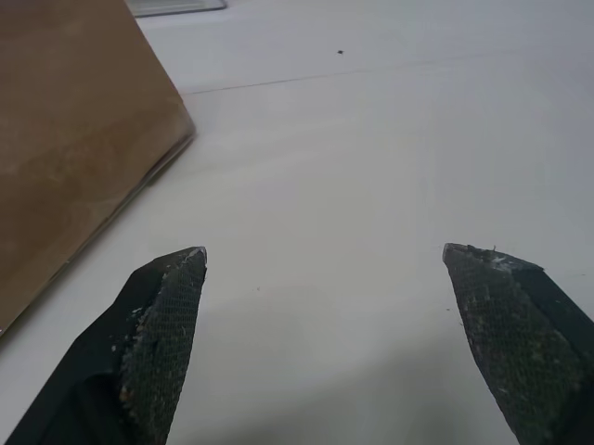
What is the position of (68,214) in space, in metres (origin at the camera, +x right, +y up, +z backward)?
(-0.098, 0.004, -0.156)

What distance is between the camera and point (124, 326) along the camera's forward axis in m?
0.064

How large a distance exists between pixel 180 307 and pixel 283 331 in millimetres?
56

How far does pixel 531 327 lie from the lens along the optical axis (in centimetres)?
6.7

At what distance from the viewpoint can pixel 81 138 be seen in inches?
6.42

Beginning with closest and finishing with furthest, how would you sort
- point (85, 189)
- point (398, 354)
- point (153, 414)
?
point (153, 414) → point (398, 354) → point (85, 189)

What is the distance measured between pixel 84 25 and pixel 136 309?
16.2 cm

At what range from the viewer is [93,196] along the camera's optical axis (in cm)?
16.8

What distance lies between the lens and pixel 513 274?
0.075m

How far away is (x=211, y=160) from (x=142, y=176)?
0.130 ft

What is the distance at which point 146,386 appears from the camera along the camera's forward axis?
6.4cm

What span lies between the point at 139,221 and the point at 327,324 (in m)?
0.107

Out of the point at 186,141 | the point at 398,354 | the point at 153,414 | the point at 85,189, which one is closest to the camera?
the point at 153,414

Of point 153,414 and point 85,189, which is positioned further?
point 85,189

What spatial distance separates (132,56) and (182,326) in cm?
16.5

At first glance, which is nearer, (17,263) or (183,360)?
(183,360)

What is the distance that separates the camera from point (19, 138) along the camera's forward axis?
0.139m

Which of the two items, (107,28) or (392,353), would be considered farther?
(107,28)

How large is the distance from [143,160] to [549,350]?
191 mm

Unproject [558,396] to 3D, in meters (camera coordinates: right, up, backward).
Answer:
(0.044, -0.029, -0.061)

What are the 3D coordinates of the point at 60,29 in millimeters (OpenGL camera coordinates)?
(-102, 85, -157)

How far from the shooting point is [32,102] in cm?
14.5

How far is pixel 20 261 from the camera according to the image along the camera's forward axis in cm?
13.7
